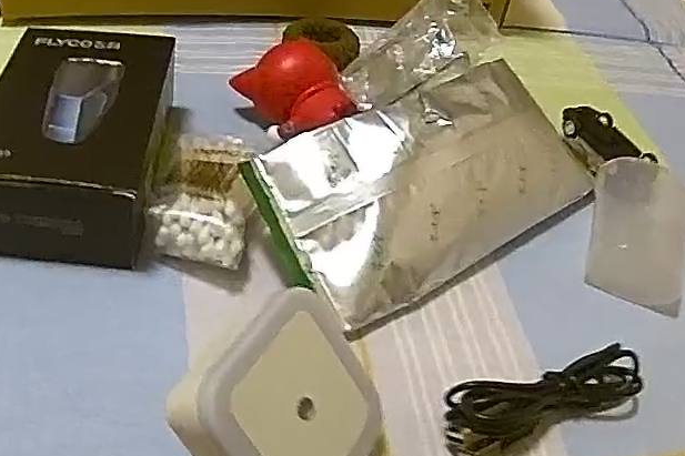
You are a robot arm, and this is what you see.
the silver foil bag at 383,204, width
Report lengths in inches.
3.2 inches

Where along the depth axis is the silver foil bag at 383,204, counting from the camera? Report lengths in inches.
13.3 inches

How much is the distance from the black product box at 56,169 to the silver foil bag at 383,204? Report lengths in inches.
5.3 inches

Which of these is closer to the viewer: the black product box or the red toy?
the black product box

